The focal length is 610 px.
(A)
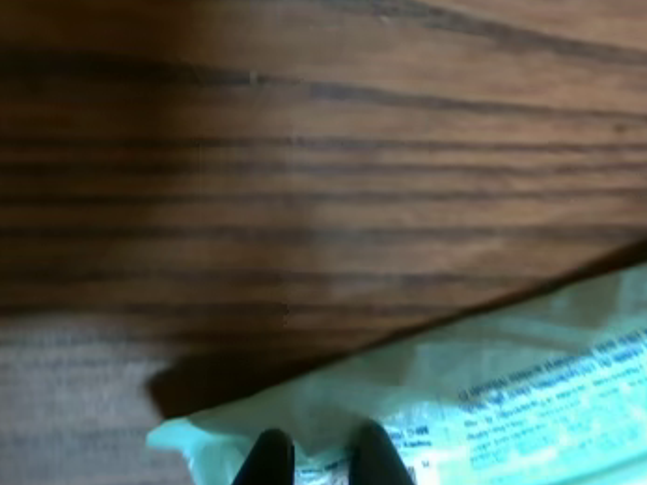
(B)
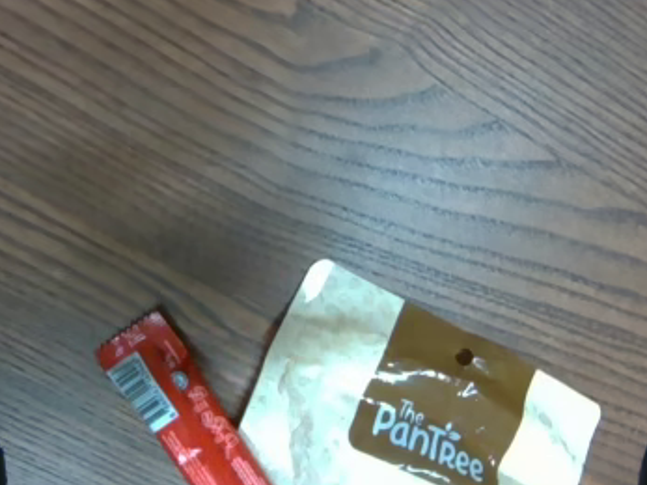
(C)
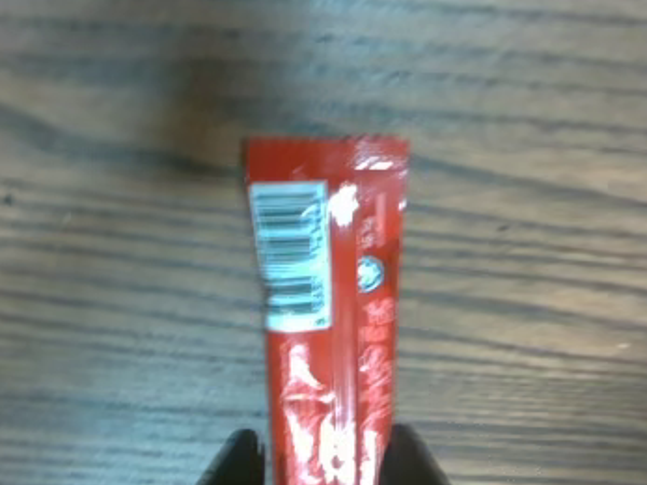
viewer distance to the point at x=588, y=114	13.9 cm
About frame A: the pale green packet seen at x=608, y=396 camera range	10.2 cm
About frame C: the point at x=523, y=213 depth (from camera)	14.3 cm
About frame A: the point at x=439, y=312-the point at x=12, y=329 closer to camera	the point at x=12, y=329
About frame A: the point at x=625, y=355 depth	10.0 cm
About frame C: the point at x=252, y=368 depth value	14.5 cm
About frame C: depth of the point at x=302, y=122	13.1 cm
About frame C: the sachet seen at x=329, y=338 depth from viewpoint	12.9 cm
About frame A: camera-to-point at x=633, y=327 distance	10.1 cm
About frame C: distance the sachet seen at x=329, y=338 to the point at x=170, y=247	4.0 cm
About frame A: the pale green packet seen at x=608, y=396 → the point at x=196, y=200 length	7.5 cm
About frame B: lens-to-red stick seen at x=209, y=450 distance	24.8 cm
